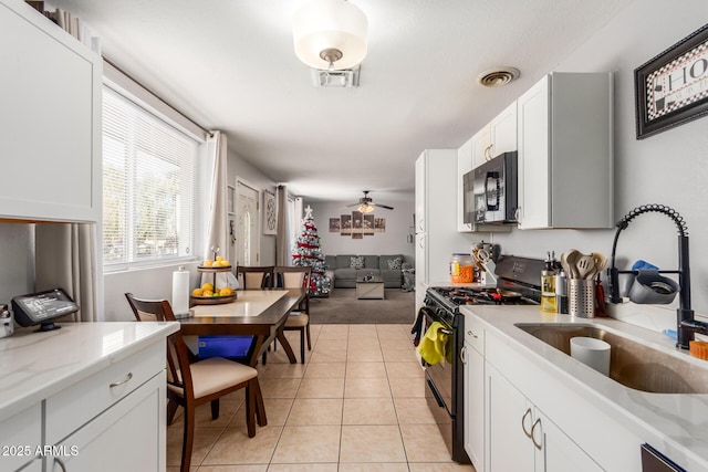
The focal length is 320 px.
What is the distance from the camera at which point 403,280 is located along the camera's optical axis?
8312 mm

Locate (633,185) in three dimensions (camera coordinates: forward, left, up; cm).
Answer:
(146, -128, 23)

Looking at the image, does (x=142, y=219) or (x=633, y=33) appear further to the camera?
(x=142, y=219)

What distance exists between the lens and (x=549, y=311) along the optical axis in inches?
66.1

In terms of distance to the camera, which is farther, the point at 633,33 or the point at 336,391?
the point at 336,391

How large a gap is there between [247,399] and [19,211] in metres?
1.55

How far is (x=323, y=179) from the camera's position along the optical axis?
5949 millimetres

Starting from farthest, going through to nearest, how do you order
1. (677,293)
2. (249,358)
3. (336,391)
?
(336,391), (249,358), (677,293)

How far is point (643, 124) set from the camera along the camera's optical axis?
4.50 feet

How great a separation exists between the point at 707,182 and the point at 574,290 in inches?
25.2

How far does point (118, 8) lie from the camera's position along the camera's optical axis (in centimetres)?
153

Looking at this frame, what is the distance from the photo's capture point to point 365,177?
5.69 m

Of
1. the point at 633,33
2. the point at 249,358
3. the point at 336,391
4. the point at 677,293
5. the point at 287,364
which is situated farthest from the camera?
the point at 287,364

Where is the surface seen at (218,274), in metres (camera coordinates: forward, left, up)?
(3.00, 1.28, -0.37)

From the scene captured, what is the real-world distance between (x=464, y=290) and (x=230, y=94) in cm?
234

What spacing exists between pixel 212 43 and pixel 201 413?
247 cm

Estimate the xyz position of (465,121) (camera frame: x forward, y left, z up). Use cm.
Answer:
(303, -106, 110)

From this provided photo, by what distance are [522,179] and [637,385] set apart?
107 centimetres

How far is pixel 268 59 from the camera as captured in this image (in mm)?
1962

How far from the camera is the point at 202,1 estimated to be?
58.1 inches

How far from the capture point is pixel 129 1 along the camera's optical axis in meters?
1.48

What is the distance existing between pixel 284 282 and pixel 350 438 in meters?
1.94

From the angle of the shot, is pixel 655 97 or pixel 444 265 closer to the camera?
pixel 655 97
